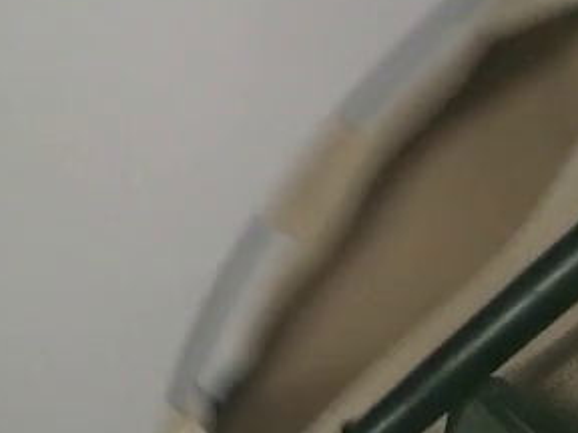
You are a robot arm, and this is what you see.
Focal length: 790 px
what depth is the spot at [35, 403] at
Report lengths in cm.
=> approx. 90 centimeters
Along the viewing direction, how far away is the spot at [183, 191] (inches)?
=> approx. 29 inches
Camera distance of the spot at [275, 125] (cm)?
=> approx. 69 centimeters
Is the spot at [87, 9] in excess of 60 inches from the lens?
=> no
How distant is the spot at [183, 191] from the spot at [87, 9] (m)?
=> approx. 0.19 meters
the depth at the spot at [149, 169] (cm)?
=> approx. 74 centimeters
